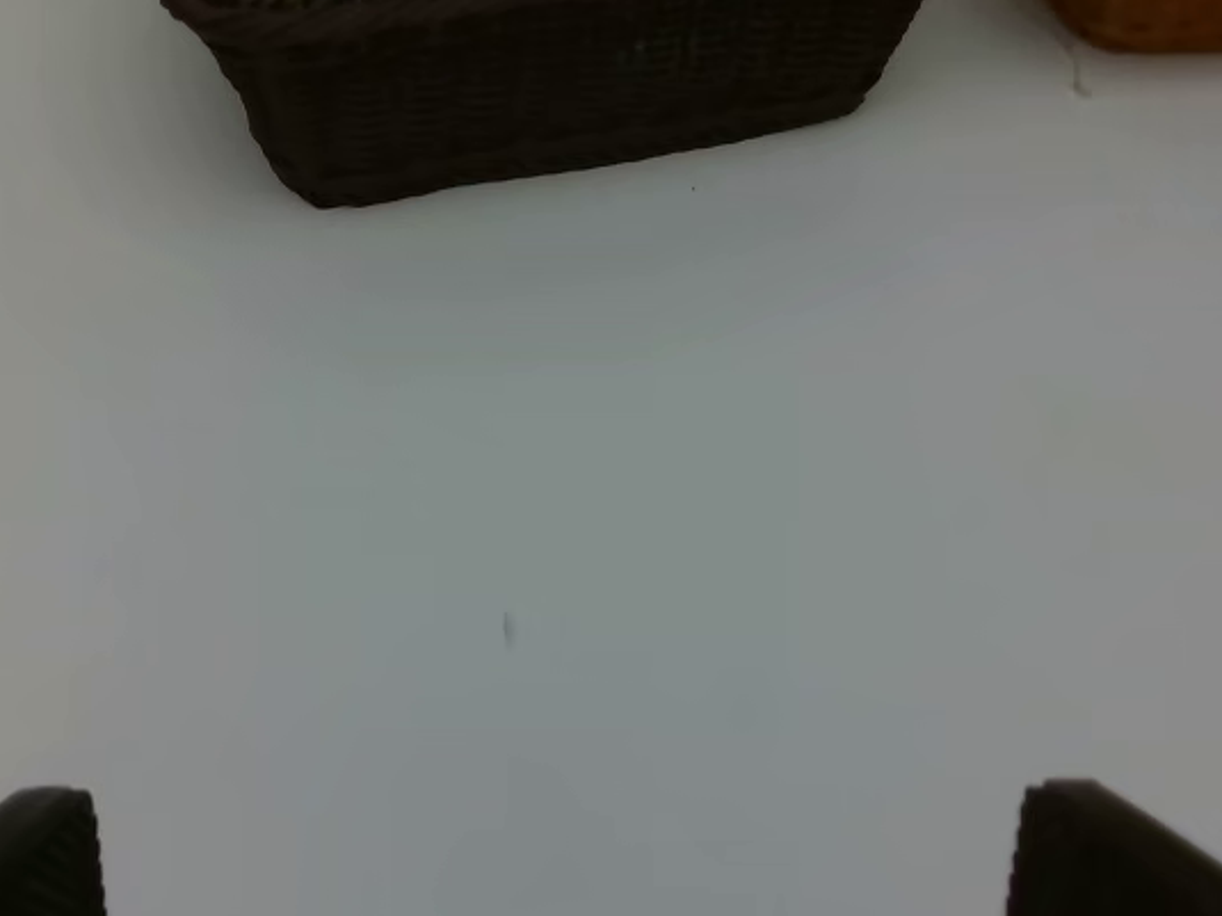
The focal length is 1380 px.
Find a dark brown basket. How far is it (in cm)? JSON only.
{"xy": [661, 44], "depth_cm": 48.9}
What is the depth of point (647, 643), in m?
0.42
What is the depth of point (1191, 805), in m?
0.39
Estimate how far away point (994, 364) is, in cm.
48.7
